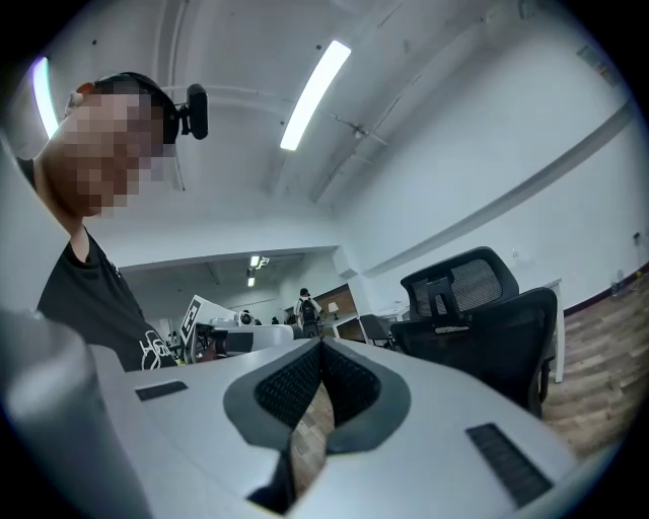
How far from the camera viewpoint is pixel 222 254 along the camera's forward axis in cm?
189.0

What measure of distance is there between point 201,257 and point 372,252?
2.588m

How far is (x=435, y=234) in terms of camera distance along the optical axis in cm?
162.0

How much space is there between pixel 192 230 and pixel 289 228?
4.942ft

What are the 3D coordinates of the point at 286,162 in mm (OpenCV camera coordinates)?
(-580, -1450, 2040)

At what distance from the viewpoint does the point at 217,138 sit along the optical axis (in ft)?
4.793

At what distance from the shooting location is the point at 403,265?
2.150 meters

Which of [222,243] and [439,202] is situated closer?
[439,202]

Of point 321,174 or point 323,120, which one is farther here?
point 321,174

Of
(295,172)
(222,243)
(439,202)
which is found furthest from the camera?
(295,172)

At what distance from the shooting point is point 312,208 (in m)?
2.947

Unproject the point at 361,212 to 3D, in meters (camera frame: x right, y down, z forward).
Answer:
(0.637, -0.821, 2.579)

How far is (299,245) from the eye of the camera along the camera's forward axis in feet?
8.236

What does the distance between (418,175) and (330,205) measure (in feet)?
6.217

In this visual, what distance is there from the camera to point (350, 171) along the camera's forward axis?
2.451 meters

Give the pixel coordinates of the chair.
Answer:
[487,314]

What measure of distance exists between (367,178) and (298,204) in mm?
1338

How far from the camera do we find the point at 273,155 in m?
2.045
